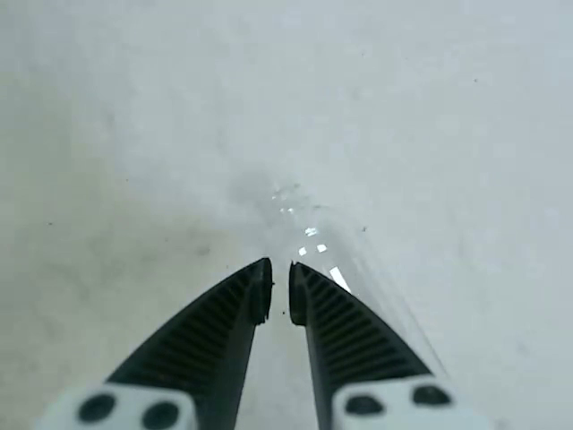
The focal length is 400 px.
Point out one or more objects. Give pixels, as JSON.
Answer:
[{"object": "clear bottle", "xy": [336, 263]}]

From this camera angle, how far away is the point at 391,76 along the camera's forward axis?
0.583ft

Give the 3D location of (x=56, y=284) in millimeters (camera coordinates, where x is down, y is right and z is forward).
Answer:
(32, -111, 189)

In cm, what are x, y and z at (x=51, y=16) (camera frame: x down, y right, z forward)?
(-8.9, -10.9, 18.0)

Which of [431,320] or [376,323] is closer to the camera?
[376,323]

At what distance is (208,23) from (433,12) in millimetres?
98

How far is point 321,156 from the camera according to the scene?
0.594ft

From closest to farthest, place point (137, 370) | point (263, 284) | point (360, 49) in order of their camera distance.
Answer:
point (137, 370)
point (263, 284)
point (360, 49)

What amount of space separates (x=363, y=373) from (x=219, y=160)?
4.82 inches

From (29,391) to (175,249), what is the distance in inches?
3.99

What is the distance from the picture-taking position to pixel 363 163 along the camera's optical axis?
181 millimetres

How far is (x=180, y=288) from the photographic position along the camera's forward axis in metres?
0.188

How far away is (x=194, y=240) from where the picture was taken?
186 millimetres

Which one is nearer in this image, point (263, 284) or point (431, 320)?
point (263, 284)

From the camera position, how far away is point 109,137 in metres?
0.183

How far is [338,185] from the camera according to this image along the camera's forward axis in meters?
0.182

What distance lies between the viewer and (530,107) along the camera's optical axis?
6.98 inches

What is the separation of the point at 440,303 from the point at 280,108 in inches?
4.50
